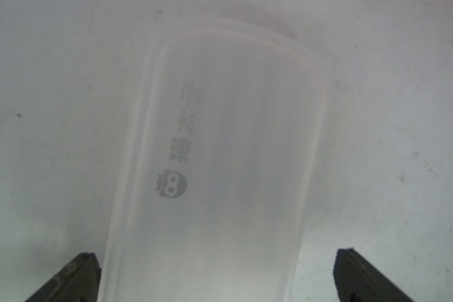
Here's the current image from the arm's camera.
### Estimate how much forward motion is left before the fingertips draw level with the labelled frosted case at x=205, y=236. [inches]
0.4

